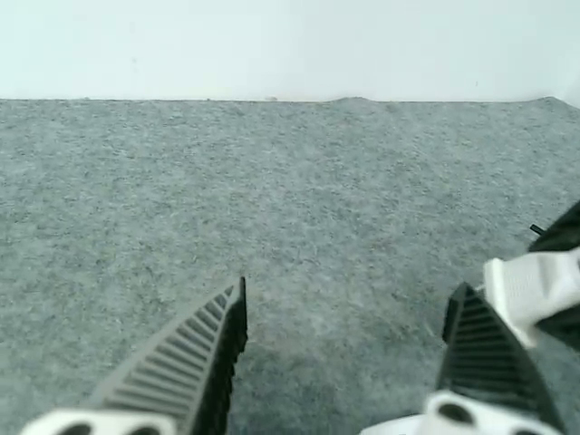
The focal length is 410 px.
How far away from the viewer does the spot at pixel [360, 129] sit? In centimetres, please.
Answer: 48.0 centimetres.
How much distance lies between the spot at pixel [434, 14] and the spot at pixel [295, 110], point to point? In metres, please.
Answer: 0.192 metres.
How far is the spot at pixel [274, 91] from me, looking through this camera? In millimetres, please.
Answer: 489 millimetres.
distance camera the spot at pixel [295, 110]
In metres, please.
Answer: 0.487 metres.
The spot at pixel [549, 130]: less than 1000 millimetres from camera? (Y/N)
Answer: Y.
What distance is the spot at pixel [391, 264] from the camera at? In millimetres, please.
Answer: 319 millimetres.
